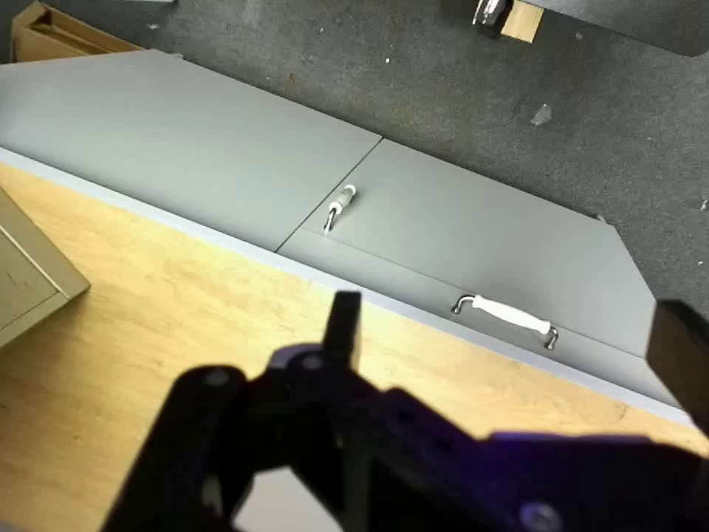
As seen in the photo, which lies farther from the camera: pixel 523,377 or pixel 362,443?
Pixel 523,377.
how far pixel 5,297 from pixel 481,401
Approximately 21.8 in.
I need to know if pixel 59,276 is closer than 60 in to the camera.
Yes.
Compute the depth of pixel 32,302 in camera coordinates.
Approximately 25.0 in.
